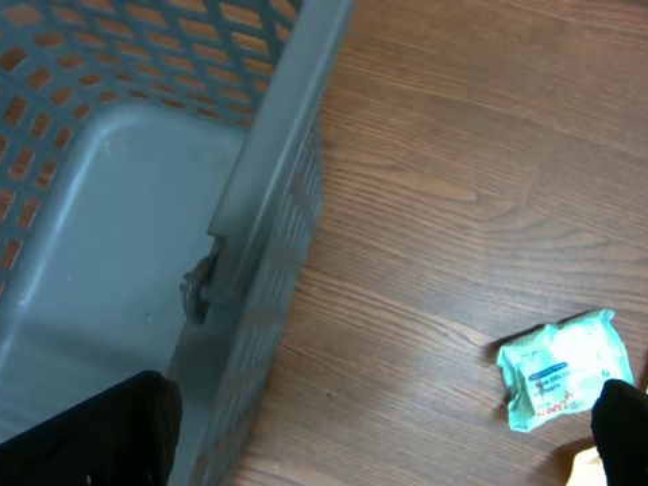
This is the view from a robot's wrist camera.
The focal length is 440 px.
sideways move to the grey basket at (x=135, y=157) (cm): left by 22.6
sideways move to the packet at (x=559, y=362) (cm): right by 14.9
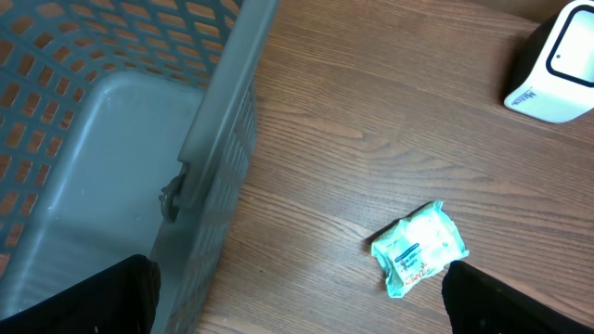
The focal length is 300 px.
sideways move to the packet (cm): right by 14.9
sideways move to the grey basket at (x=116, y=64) (cm): left by 23.5
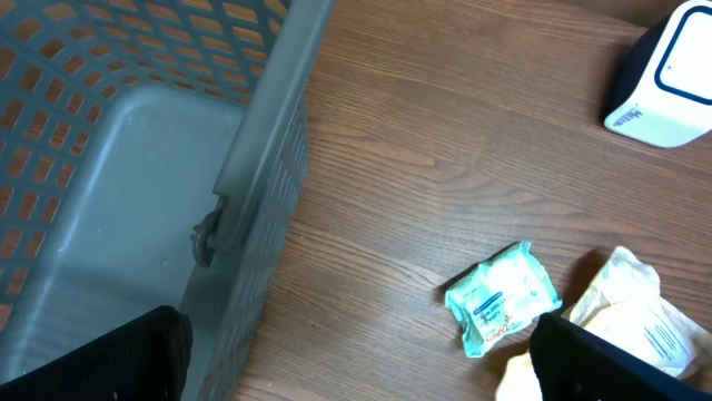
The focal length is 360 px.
sideways move to the grey basket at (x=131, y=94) (cm): left by 25.0
sideways move to the packet at (x=503, y=294) (cm): right by 14.9
